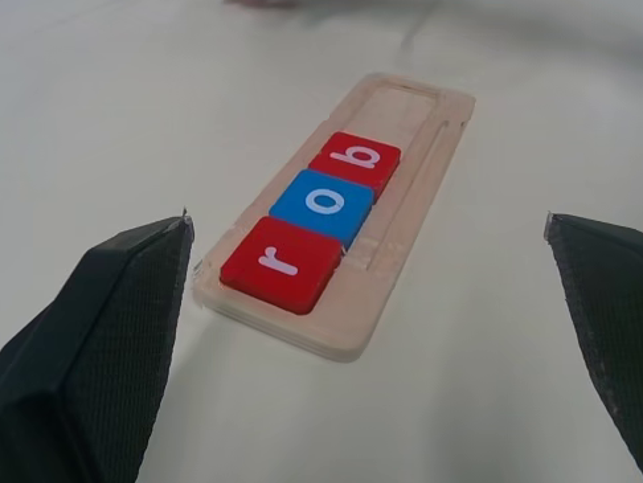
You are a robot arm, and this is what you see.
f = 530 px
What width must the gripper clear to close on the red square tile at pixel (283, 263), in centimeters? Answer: 3
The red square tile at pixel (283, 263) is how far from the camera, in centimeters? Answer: 17
